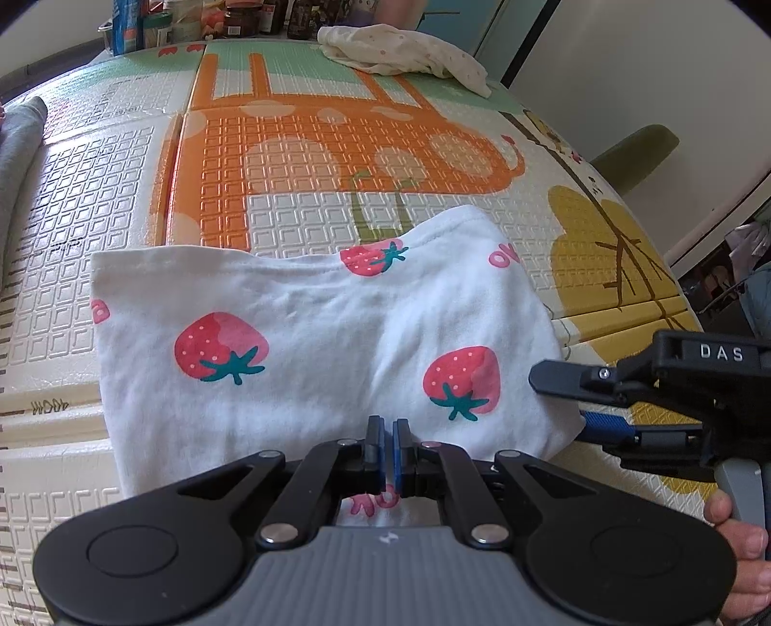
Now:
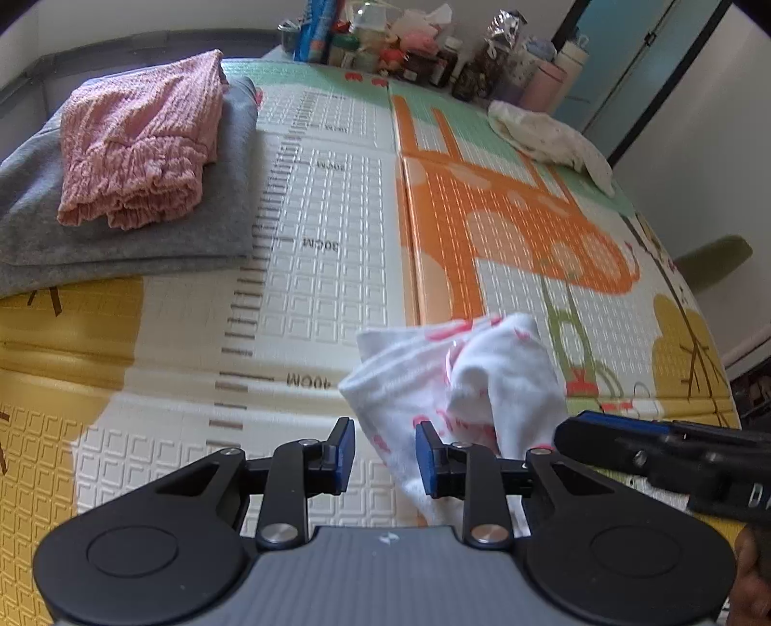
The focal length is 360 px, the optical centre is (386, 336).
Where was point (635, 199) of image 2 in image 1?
[542, 109]
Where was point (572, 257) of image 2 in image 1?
[411, 161]
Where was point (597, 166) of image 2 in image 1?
[462, 67]
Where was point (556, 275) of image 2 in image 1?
[379, 187]
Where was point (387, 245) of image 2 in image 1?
[133, 219]
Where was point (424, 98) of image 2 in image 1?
[244, 47]
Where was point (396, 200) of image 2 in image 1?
[160, 163]
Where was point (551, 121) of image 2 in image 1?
[394, 30]
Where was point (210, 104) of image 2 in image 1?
out of view
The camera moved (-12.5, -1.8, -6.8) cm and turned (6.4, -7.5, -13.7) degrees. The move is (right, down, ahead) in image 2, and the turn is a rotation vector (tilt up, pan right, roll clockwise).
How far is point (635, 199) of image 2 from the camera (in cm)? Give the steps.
Same point in image 1: (542, 109)
Lens distortion: too large to triangulate
Estimated depth ≈ 145.4 cm
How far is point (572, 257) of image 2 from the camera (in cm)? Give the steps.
Same point in image 1: (411, 161)
Lens distortion: too large to triangulate
Estimated depth ≈ 37.6 cm
